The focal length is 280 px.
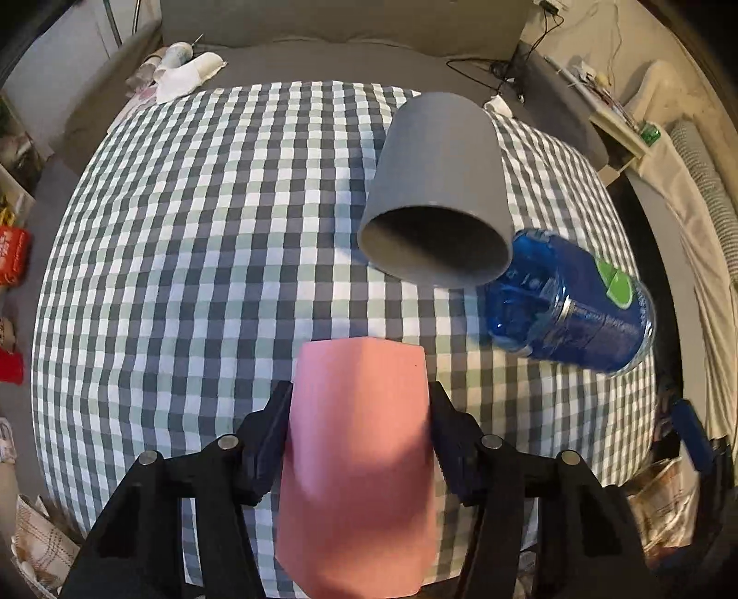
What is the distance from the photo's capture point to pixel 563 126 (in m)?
0.489

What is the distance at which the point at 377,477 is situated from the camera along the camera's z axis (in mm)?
78

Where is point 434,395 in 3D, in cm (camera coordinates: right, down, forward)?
(2.9, 3.1, 10.5)

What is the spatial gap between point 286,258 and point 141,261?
0.097m

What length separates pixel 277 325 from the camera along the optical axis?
0.463ft

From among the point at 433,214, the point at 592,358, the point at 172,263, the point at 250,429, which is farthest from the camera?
the point at 433,214

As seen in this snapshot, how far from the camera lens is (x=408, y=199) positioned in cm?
9.7

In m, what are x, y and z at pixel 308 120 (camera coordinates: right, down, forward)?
(-0.039, -0.151, 0.180)

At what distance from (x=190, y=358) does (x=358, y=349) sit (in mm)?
95

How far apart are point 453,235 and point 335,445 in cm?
13.2

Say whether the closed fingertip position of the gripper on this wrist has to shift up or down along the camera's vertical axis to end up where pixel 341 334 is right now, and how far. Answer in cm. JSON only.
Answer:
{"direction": "up", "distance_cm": 2.5}

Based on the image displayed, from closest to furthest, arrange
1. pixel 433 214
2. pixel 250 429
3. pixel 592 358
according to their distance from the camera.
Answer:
pixel 250 429 < pixel 592 358 < pixel 433 214

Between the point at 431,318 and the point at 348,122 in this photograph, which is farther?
the point at 348,122

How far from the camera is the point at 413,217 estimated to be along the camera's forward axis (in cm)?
16.1

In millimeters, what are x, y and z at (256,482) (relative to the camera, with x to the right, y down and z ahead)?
(-28, 46, 65)

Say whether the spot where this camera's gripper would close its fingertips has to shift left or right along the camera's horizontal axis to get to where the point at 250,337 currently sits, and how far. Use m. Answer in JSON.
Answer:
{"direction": "left", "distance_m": 0.055}

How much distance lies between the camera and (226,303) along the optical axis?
140 millimetres

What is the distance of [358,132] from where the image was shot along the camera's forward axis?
0.181 m

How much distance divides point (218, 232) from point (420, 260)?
0.120 metres

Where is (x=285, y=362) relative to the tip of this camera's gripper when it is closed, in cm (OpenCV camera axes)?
(-3.6, -1.1, 0.7)

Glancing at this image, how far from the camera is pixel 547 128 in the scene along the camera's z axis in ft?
1.797

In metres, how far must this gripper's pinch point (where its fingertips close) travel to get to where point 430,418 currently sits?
0.042

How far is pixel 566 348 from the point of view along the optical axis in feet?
0.369

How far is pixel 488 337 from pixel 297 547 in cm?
14.5

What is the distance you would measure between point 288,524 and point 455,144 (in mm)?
164

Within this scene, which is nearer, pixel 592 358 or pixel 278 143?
pixel 592 358

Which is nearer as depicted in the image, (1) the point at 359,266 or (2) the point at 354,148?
(1) the point at 359,266
